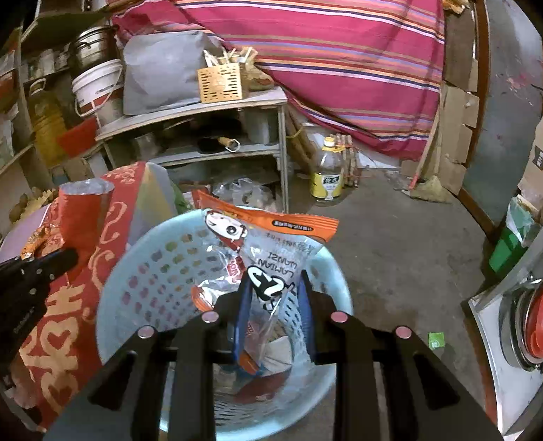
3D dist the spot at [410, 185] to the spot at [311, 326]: 134.4 centimeters.
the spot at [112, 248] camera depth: 24.0 centimeters.
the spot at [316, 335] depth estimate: 7.0 centimeters.
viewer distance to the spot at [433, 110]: 91.3 centimeters.
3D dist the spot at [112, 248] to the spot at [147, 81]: 73.2 centimeters.
